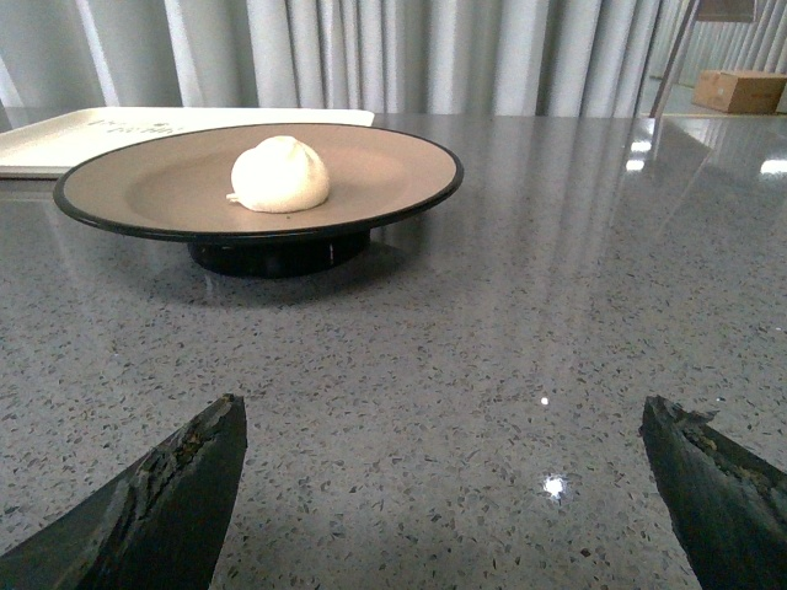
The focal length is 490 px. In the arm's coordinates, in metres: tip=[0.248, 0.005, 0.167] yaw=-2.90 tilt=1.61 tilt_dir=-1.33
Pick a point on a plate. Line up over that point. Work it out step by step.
Plate: at (160, 189)
Where the gripper would land: (430, 578)
Offset right in the image ≈ -0.151 m
Offset up in the image ≈ 0.213 m
Image right, in the arm's axes = (cos(yaw), sin(yaw)) = (cos(-2.90), sin(-2.90)) = (-0.971, -0.239)
Image up, in the arm's axes = (-sin(yaw), cos(yaw)) = (0.239, -0.971)
Move = offset right · image right + offset up · image up = -0.151 · (-0.971, -0.239) + 0.213 · (0.239, -0.971) = (0.198, -0.171) m
New position = tip + move = (0.248, 0.005) + (0.198, -0.171) = (0.446, -0.166) m
Length of the move = √(0.198² + (-0.171)²) = 0.262 m
Lined up to begin with (within 0.02 m)? 0.262 ≥ 0.02, so no
